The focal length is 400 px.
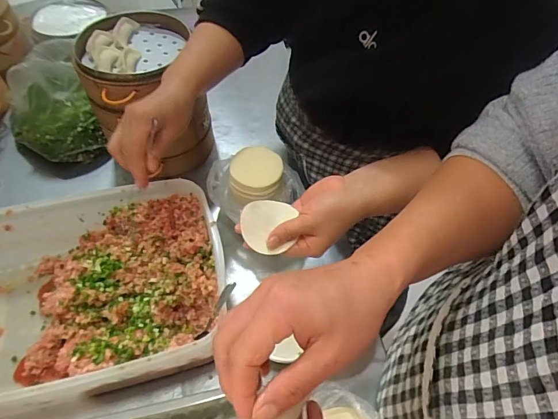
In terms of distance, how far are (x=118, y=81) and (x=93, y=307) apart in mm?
301

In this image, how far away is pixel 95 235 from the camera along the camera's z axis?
1.947 ft

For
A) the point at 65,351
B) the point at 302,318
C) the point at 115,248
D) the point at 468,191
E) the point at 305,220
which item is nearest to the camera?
the point at 302,318

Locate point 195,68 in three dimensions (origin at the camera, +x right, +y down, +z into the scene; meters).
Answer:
(-0.103, -0.174, 0.497)

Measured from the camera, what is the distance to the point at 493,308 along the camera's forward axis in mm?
288

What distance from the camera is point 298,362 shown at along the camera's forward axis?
25.9 centimetres

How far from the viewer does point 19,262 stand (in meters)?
0.576

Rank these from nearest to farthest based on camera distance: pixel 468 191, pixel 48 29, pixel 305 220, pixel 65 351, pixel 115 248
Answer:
pixel 468 191
pixel 305 220
pixel 65 351
pixel 115 248
pixel 48 29

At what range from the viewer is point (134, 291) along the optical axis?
0.545 meters

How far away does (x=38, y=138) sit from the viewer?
659 millimetres

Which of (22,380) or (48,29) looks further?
(48,29)

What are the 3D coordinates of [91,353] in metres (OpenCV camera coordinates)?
(-0.229, 0.175, 0.493)

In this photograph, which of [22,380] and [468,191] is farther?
[22,380]

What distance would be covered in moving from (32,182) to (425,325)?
2.101 ft

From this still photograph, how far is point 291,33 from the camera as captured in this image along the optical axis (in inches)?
22.52

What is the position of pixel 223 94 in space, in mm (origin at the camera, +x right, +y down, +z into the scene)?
(-114, -235, 825)

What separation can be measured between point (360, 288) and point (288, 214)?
23.4 cm

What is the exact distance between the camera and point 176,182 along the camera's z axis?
55.8 centimetres

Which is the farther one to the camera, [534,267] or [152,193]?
[152,193]

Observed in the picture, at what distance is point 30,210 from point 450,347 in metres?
0.517

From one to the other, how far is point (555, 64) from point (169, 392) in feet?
1.719

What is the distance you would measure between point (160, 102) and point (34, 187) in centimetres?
34.3

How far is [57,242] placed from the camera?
1.917 ft
